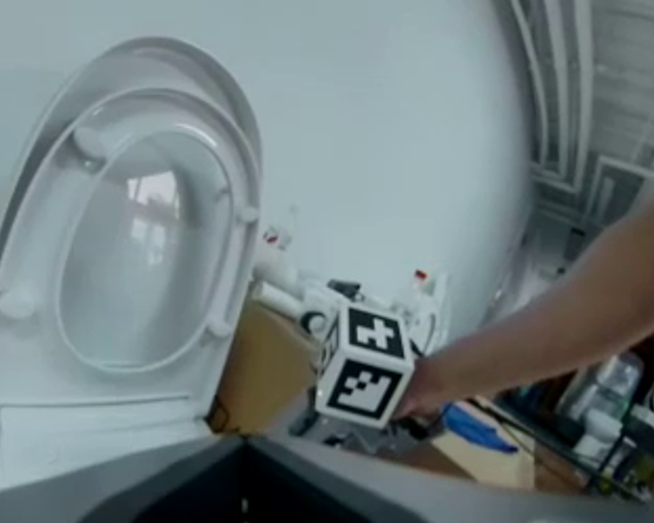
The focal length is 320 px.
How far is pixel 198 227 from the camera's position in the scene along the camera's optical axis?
46.9 cm

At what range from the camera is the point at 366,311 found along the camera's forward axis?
0.303 meters

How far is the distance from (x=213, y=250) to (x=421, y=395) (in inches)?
13.82

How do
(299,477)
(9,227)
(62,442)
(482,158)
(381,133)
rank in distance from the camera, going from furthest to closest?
1. (482,158)
2. (381,133)
3. (62,442)
4. (9,227)
5. (299,477)

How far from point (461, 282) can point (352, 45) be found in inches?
80.71

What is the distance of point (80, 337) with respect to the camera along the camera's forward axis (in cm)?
33.7

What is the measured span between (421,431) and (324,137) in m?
0.875

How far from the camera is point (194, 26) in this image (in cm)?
57.8

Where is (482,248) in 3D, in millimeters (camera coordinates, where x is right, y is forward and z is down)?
(1300, 2670, -114)

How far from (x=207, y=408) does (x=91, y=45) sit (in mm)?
732

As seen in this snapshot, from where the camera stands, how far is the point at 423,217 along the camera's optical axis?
1650 mm

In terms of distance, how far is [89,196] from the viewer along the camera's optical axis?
26.6cm

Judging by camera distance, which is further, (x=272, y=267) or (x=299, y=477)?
(x=272, y=267)

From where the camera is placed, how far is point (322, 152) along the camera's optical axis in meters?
0.991

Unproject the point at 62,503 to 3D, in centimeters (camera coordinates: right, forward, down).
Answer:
(-5.7, 4.3, 5.6)

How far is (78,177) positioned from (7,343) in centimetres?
20.3

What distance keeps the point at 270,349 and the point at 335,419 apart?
26.2 cm

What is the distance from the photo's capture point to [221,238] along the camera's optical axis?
46.3 cm

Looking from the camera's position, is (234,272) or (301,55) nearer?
(234,272)

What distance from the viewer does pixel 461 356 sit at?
0.958 feet

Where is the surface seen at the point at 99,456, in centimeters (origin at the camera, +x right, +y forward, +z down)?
(-27.9, 29.2, 25.6)

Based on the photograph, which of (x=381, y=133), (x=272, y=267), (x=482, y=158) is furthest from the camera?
(x=482, y=158)

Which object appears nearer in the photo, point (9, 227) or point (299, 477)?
point (299, 477)
